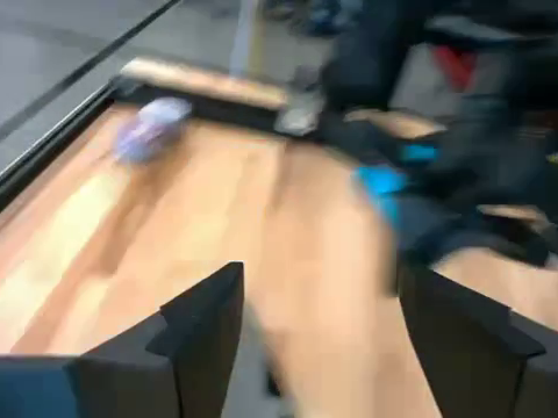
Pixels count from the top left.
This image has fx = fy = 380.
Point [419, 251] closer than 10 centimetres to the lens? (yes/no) no
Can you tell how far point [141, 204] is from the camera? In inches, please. 18.1 inches
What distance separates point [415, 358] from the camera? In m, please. 0.372 metres
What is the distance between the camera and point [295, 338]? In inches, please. 14.4 inches
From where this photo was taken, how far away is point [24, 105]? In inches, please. 75.4 inches
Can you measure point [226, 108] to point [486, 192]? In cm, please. 48.3 centimetres
